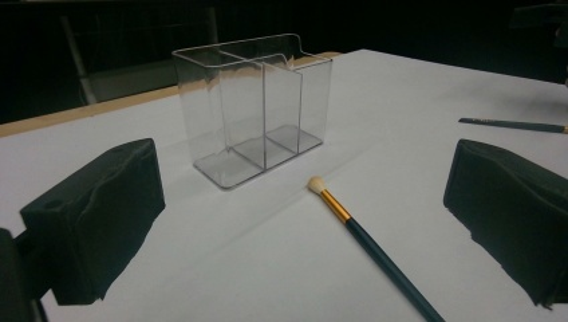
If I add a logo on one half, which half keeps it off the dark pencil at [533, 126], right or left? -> left
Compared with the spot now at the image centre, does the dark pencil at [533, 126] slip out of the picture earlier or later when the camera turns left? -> earlier
